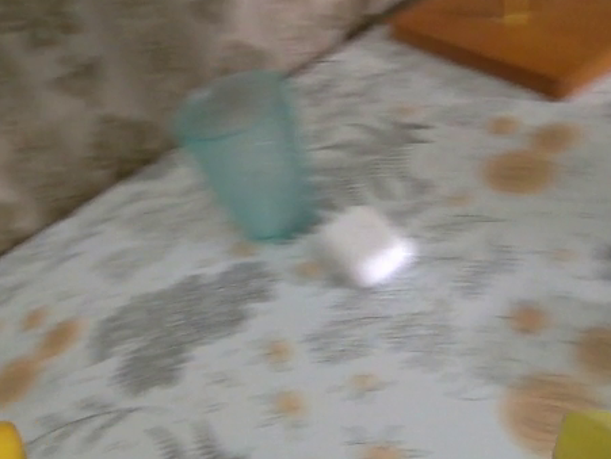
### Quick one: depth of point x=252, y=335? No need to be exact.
32 centimeters

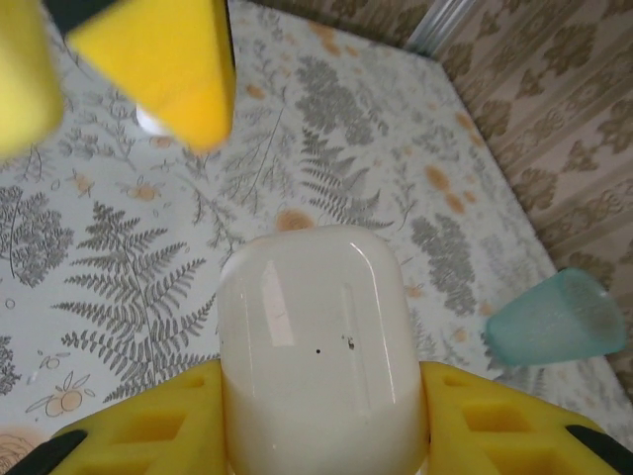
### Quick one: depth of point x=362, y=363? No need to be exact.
8 centimeters

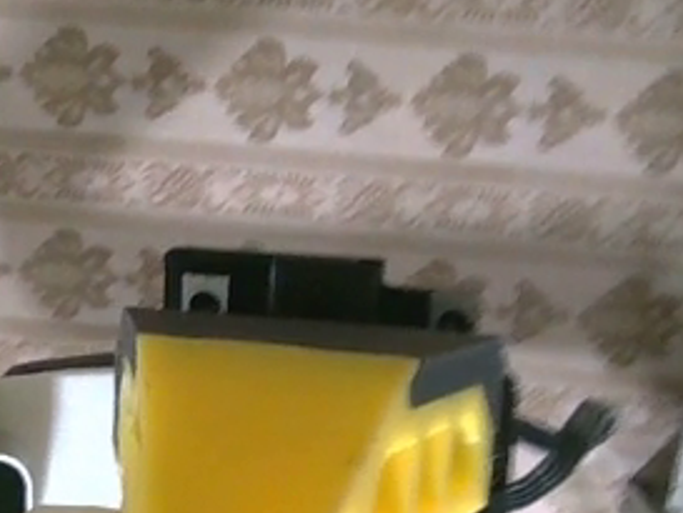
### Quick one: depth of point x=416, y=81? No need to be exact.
68 centimeters

